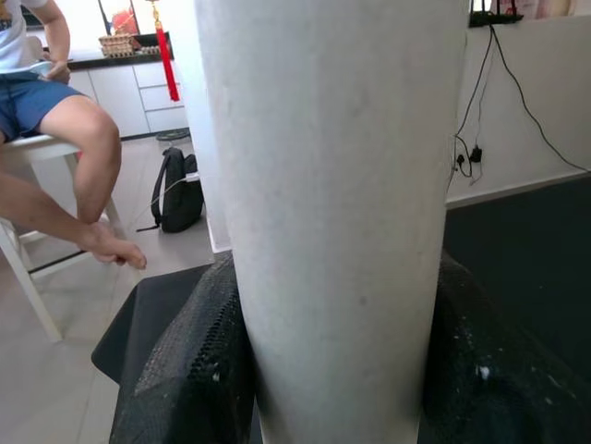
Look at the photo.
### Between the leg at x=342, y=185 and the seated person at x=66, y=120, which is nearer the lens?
The leg is nearer.

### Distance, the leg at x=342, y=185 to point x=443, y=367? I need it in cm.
About 4 cm apart.

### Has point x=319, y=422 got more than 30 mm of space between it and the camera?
Yes.

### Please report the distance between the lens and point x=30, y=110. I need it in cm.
Roughly 97 cm.

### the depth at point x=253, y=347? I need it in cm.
That's 7 cm.

